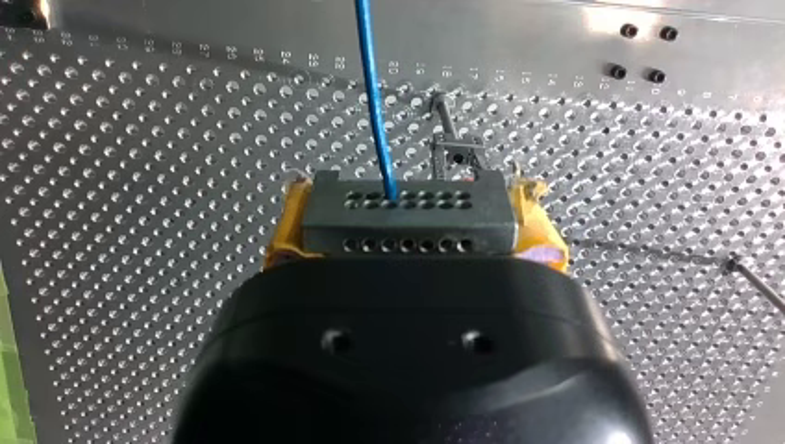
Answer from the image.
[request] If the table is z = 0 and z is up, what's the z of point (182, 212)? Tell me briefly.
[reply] It's 0 mm up.
